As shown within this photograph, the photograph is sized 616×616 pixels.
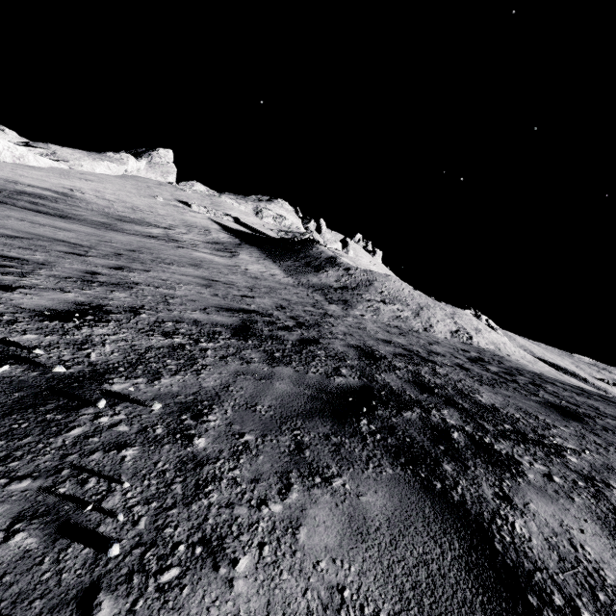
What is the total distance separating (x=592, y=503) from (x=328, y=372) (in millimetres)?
2339

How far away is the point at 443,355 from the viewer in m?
8.77

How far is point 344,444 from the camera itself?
6.71 ft

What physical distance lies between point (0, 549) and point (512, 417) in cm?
419

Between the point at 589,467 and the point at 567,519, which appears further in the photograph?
the point at 589,467

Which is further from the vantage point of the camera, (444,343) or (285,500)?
(444,343)

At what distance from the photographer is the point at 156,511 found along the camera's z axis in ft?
3.95

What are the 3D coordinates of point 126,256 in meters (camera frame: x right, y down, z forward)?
(-5.42, -1.54, 9.20)

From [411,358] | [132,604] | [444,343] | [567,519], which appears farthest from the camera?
[444,343]

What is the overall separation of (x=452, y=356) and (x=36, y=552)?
982cm

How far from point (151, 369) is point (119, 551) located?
175 cm

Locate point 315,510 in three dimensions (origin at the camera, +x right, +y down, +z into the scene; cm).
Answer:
(3, 92, 139)

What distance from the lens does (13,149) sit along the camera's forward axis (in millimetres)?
24312

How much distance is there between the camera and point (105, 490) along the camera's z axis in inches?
49.3

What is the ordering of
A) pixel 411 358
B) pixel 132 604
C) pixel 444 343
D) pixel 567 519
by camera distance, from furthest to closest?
1. pixel 444 343
2. pixel 411 358
3. pixel 567 519
4. pixel 132 604

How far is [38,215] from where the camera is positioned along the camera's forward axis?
11406mm

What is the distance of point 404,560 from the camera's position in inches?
48.6

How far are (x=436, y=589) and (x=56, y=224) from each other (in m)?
13.6

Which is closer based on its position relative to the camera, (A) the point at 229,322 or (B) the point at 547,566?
(B) the point at 547,566

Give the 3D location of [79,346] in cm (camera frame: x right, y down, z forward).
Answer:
(-196, 33, 263)

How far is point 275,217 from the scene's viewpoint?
4941 cm

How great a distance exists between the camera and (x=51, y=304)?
11.2 ft

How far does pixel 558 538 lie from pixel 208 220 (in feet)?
117
